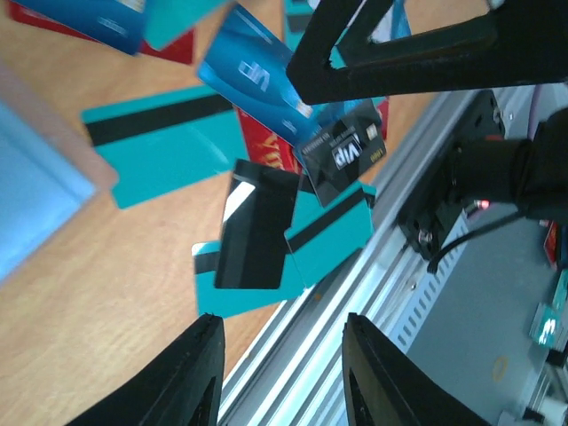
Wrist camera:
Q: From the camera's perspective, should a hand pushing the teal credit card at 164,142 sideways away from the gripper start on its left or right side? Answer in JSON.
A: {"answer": "right"}
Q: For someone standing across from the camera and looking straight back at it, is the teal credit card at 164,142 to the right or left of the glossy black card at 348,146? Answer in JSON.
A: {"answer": "right"}
